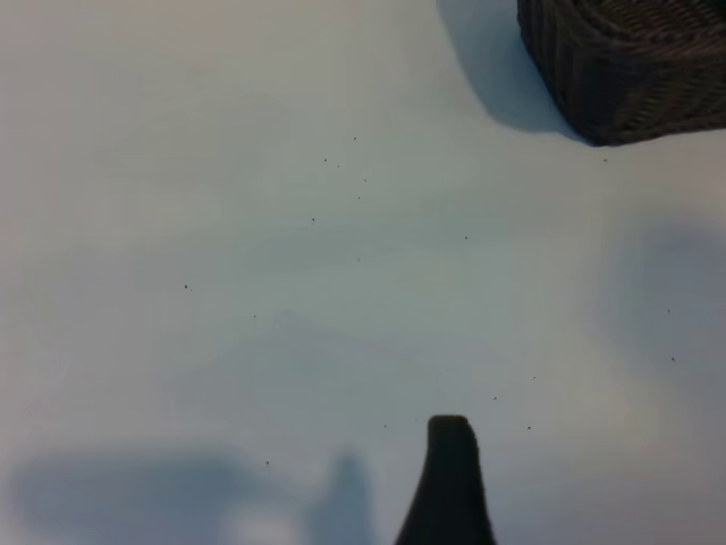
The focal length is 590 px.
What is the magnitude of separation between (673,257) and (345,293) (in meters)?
0.17

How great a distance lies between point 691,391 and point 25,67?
407 mm

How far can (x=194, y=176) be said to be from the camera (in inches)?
12.65

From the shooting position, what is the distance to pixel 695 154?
0.34m

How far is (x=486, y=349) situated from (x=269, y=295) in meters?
0.11

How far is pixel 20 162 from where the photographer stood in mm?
323

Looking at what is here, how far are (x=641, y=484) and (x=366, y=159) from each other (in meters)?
0.21

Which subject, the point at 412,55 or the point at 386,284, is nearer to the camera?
the point at 386,284

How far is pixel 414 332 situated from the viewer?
0.28 meters

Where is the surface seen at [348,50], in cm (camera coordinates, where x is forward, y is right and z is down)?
(37.5, -1.4, -13.2)

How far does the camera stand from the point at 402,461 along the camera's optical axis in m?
0.25

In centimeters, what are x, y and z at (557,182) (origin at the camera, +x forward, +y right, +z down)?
(32.8, 10.4, -4.2)

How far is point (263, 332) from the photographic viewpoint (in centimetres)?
27.7

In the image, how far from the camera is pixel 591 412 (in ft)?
0.86

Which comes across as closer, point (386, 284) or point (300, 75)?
point (386, 284)

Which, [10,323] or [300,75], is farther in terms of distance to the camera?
[300,75]

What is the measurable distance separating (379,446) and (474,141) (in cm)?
18.2

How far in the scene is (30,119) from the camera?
0.34 metres

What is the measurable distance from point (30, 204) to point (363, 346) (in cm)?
19.1

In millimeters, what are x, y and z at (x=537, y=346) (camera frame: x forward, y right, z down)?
(277, 79, 42)

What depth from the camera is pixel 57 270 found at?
29.0 centimetres
